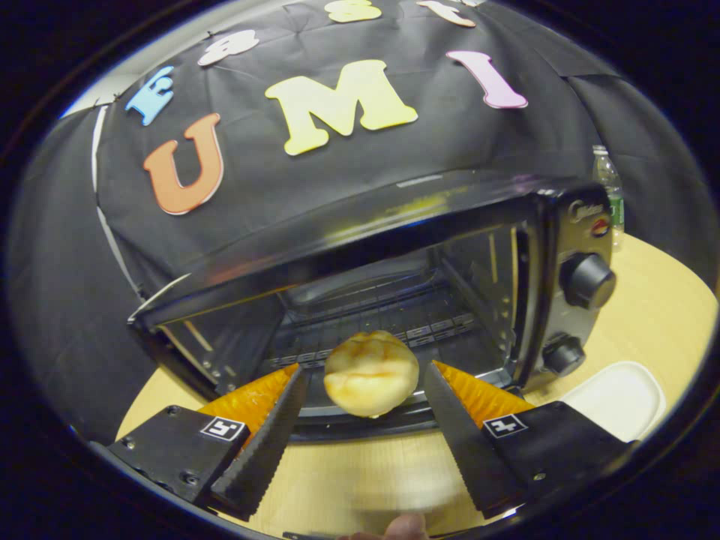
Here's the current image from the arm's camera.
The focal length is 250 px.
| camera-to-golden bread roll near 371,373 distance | 166 millimetres. |
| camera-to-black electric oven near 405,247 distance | 99 millimetres. |
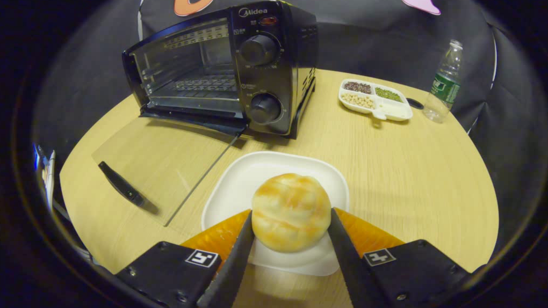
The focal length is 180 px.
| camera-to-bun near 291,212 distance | 119 millimetres. |
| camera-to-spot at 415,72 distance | 401 millimetres. |
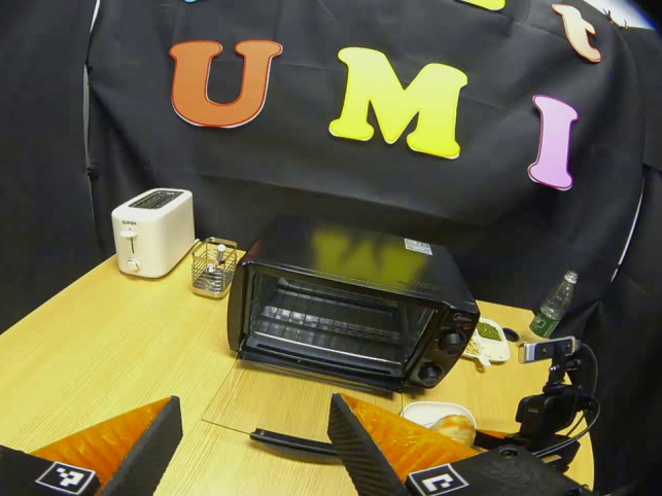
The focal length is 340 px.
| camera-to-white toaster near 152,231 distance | 533 millimetres. |
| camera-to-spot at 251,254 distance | 403 millimetres. |
